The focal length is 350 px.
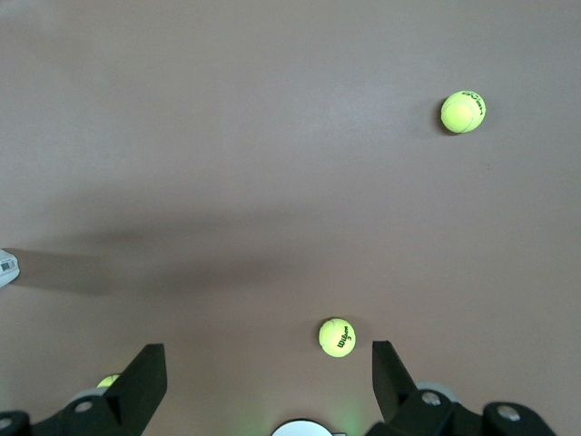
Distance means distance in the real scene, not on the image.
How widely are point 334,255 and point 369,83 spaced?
0.309m

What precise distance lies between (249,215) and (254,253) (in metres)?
0.073

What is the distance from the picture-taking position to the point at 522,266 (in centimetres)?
64.2

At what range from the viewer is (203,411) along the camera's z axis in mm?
725

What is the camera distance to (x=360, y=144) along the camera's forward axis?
61.3 centimetres

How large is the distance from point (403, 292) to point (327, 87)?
396 millimetres

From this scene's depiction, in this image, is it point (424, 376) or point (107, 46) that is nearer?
point (107, 46)

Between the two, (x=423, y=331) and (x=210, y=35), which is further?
(x=423, y=331)

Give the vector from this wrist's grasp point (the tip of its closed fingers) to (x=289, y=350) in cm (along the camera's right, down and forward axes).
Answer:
(0.4, 19.8, 52.8)

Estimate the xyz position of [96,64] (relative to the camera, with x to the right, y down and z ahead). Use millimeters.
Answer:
(-340, -268, 604)

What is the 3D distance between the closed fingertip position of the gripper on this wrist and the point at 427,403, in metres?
0.078

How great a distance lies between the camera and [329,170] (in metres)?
0.623

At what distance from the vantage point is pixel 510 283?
64.9 centimetres

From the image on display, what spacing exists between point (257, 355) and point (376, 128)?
1.597 feet

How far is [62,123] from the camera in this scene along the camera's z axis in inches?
24.57

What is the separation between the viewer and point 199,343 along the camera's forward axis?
0.696m

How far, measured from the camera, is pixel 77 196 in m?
0.649

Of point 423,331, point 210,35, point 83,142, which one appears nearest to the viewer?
point 210,35

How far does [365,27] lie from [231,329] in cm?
59.5

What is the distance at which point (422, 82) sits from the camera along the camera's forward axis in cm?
59.0

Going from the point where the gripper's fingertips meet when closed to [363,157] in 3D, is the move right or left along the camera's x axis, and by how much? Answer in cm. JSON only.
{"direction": "right", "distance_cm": 13.5}

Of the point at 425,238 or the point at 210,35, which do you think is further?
the point at 425,238

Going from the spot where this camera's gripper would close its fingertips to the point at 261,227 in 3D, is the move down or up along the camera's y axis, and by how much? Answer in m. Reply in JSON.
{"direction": "up", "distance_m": 0.045}

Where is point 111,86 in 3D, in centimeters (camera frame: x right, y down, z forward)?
(-31.8, -23.2, 61.0)

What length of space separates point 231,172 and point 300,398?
47.2 centimetres

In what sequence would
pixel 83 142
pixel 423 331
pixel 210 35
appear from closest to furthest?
pixel 210 35
pixel 83 142
pixel 423 331

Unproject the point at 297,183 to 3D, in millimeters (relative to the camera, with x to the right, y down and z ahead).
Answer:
(8, -65, 630)
